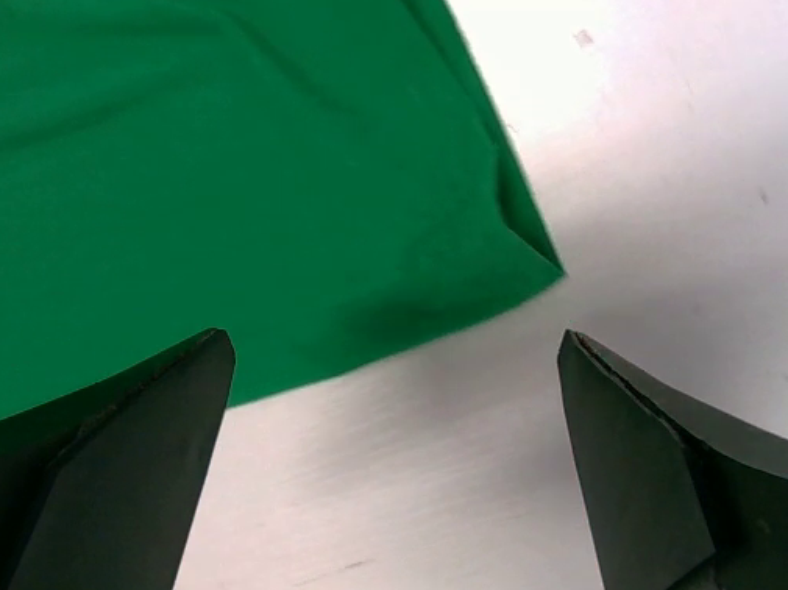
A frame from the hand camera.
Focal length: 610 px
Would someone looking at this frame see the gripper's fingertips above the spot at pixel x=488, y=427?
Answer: Yes.
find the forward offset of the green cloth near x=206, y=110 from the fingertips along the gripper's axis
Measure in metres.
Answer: 0.094 metres ahead.
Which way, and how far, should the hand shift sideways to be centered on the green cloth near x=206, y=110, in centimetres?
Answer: Probably 6.7 centimetres to the left.
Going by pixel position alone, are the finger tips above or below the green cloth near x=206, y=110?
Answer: In the photo, the finger tips are below the green cloth near x=206, y=110.
